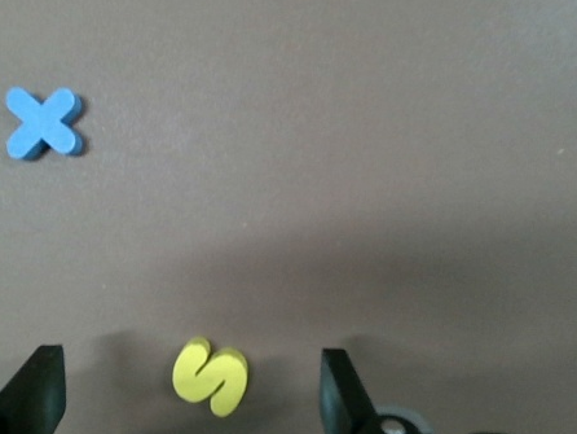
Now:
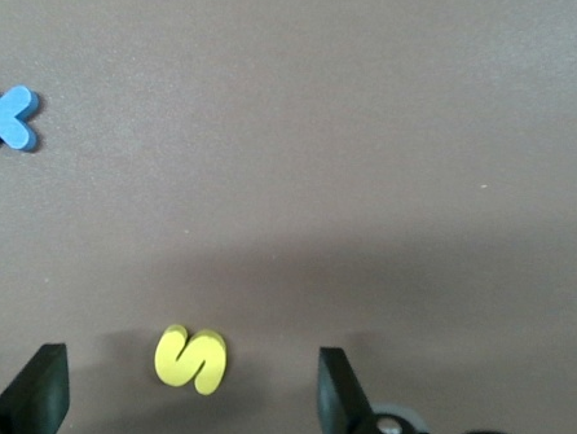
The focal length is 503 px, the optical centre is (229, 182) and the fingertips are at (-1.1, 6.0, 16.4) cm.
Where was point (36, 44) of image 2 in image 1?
[75, 45]
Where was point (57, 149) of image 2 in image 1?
[104, 151]
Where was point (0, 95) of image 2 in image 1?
[43, 100]
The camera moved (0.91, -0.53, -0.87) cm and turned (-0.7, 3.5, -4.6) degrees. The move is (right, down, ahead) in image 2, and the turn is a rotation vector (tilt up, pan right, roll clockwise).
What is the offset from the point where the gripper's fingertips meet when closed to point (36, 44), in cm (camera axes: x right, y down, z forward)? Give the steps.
Same point in image 1: (75, 45)
Lens distortion: small
Without the rotation = (75, 45) rotated by (0.7, -3.5, 4.6) degrees = (52, 22)
Shift in y = 22 - 44 = -22 px
Pixels from centre = 22 - 182 = -160 px
Depth = (focal length * move down - pixels from centre * move ahead) / shift = (503 * (-0.53) - (-160) * (-0.87)) / (-22) = (-266.59 - 139.2) / (-22) = -405.79 / (-22) = 18.4 cm
Right of the camera = (x - centre x) * depth / focal length = (36 - 229) * 18.4 / 503 = -7.1 cm
Down from the camera = (y - centre y) * depth / focal length = (44 - 182) * 18.4 / 503 = -5.0 cm
Offset = (right, down, depth) - fingertips = (-7.1, -5.0, 18.4) - (-1.1, 6.0, 16.4) = (-6.0, -11.0, 2.0) cm
Between the fingers? no
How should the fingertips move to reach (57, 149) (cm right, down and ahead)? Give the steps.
Same point in image 1: (104, 151)
Lens distortion: small
Without the rotation = (104, 151) rotated by (0.7, -3.5, 4.6) degrees = (74, 133)
Shift in x = 74 - 57 = 17 px
Pixels from centre = 74 - 229 = -155 px
Depth = (focal length * move right - pixels from centre * move ahead) / shift = (503 * 0.91 - (-155) * (-0.87)) / 17 = (457.73 - 134.85) / 17 = 322.88 / 17 = 19.0 cm
Right of the camera = (x - centre x) * depth / focal length = (57 - 229) * 19.0 / 503 = -6.5 cm
Down from the camera = (y - centre y) * depth / focal length = (149 - 182) * 19.0 / 503 = -1.2 cm
Offset = (right, down, depth) - fingertips = (-6.5, -1.2, 19.0) - (-1.1, 6.0, 16.4) = (-5.4, -7.2, 2.6) cm
Between the fingers? no
